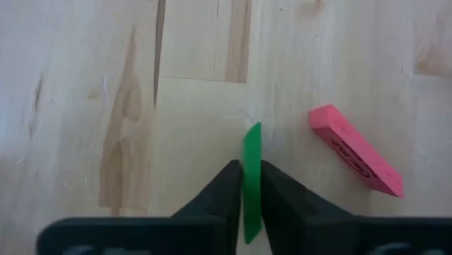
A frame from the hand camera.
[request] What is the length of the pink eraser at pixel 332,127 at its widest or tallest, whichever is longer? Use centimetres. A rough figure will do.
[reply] 5 cm
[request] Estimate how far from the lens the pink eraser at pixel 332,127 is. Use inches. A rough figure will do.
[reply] 4 in
